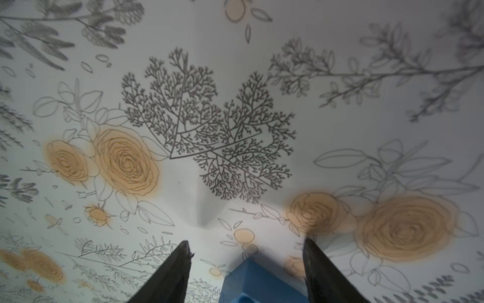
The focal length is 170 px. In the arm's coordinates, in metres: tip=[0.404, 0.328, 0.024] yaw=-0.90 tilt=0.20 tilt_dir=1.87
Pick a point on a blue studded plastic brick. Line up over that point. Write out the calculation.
Blue studded plastic brick: pixel (251, 285)
Where the gripper would land: (247, 239)
Offset right in the image ~ 0.005 m
Offset up in the image ~ -0.018 m
Image right, in the arm's axes = (cos(yaw), sin(yaw)) = (cos(-0.90), sin(-0.90)) = (0.622, -0.783)
Image up, in the arm's axes = (-sin(yaw), cos(yaw)) = (0.783, 0.622)
Move = offset right * image right + offset up * image up = 0.005 * (0.622, -0.783) + (-0.018) * (0.783, 0.622) = (-0.011, -0.015) m
Target = tip + move = (0.404, 0.328) + (-0.011, -0.015) = (0.393, 0.313) m
Length of the move = sqrt((-0.011)**2 + (-0.015)**2) = 0.019 m
Lined up before the move (within 0.02 m)? 0.019 < 0.02, so yes
